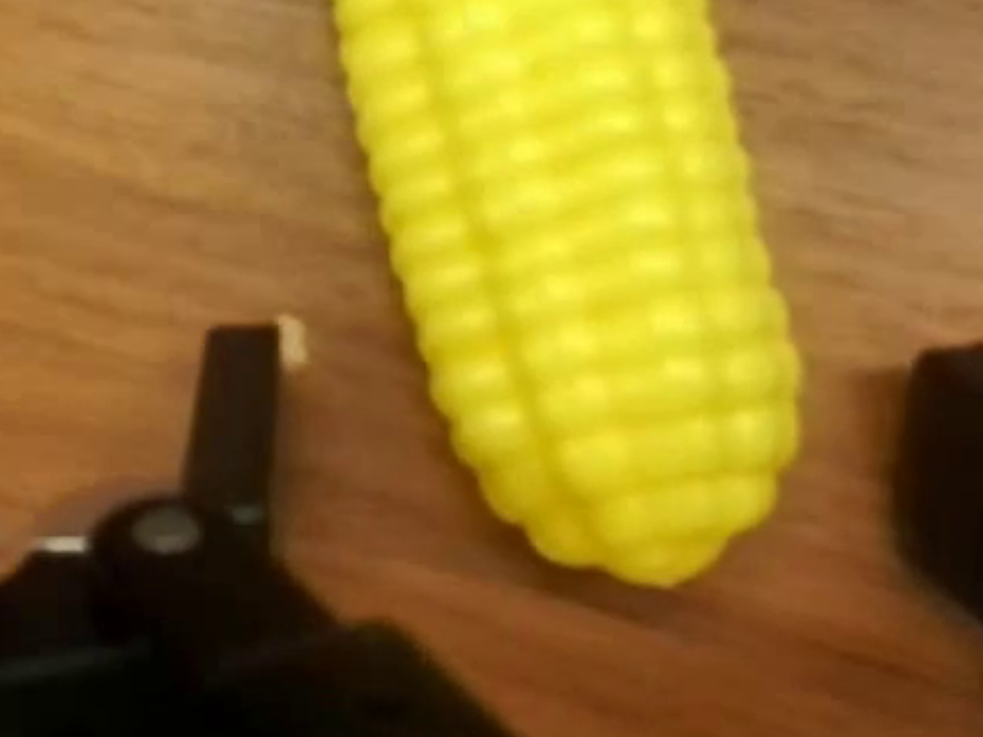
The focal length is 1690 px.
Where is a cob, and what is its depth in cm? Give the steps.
Location: (526, 33)
Edge pixels: (359, 135), (714, 45)
Apparent size = √((714 - 359)² + (135 - 45)²) = 366 px
Physical size ≈ 3.3 cm
Distance = focal length × physical size / apparent size = 1690 × 3.3 / 366 = 15.2 cm
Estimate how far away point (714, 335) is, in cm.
14.6
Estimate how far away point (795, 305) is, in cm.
18.2
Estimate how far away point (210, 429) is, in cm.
13.7
